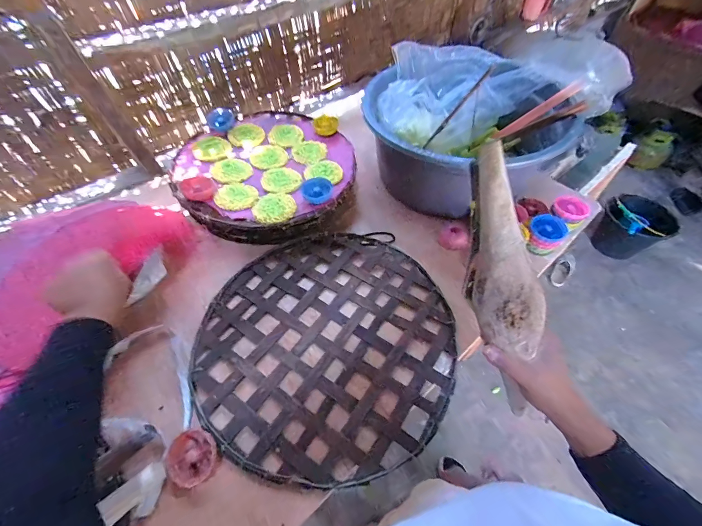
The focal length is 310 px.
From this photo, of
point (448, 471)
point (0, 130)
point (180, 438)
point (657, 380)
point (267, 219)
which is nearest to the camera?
point (180, 438)

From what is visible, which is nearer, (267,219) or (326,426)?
(326,426)

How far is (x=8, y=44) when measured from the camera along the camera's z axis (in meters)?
0.604

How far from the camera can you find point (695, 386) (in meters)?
1.271

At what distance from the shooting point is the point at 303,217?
57.1cm

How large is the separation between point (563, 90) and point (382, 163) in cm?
38.0

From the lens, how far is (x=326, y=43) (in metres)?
0.964

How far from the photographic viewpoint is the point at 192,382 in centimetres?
44.2

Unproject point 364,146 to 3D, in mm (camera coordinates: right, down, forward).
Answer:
(35, -311, 822)

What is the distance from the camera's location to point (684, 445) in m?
1.177

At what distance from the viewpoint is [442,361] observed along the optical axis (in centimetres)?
47.5

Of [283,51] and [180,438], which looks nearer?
[180,438]

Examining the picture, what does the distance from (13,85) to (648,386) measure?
2217mm

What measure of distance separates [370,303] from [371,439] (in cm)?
20.4

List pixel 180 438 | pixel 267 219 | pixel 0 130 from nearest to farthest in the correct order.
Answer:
pixel 180 438
pixel 267 219
pixel 0 130

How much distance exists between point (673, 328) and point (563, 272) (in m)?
0.498

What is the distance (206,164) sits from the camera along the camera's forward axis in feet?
2.078

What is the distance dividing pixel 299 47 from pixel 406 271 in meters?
0.788

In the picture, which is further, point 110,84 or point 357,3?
point 357,3

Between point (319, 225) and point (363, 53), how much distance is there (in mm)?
817

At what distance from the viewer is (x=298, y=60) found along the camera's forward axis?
942 mm

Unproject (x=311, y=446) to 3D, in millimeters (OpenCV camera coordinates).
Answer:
(-52, 241, 403)

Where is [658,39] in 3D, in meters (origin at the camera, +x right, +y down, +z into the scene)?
(1.792, -1.304, 1.804)
